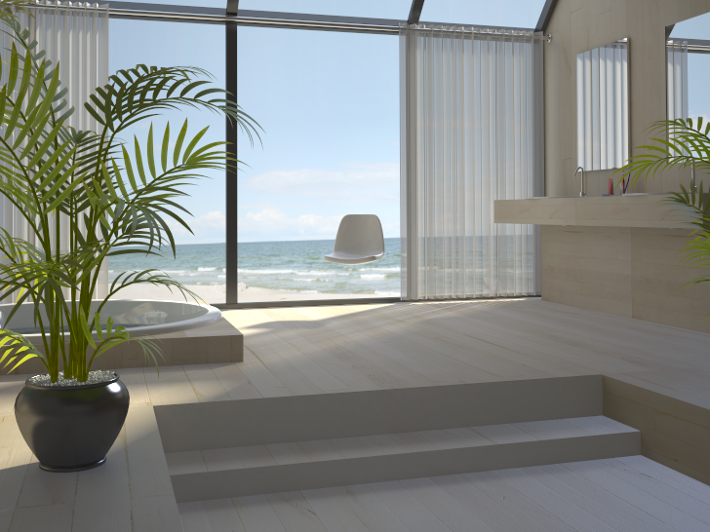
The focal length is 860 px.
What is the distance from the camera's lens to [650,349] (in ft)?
14.1

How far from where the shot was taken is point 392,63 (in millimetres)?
16539

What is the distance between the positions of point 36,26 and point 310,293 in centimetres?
1137

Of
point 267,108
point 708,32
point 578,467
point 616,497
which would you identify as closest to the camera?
point 616,497

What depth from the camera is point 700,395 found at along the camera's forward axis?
3.24 meters

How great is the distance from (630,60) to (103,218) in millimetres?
4283

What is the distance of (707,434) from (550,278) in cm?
356

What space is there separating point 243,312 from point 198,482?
3124 mm

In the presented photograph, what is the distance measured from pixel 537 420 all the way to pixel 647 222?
5.33 ft

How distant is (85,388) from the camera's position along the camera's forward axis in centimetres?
234

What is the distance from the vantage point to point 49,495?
7.19ft

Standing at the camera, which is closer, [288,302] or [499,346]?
[499,346]

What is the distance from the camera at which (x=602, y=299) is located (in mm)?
5858

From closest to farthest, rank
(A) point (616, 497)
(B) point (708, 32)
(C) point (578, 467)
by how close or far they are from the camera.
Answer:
(A) point (616, 497)
(C) point (578, 467)
(B) point (708, 32)

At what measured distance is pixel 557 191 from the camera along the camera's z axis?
6647mm

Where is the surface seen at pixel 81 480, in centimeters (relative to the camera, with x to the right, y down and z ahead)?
(-71, 55, 230)

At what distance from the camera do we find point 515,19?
16432 mm

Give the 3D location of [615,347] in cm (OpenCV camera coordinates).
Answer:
(132, 41, 437)

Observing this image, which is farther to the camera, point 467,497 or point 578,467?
point 578,467

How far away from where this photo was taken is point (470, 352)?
4.27m

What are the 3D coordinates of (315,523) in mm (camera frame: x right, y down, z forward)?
(-120, 786, 2724)

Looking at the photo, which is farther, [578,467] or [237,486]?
[578,467]

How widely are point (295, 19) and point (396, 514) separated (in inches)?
170
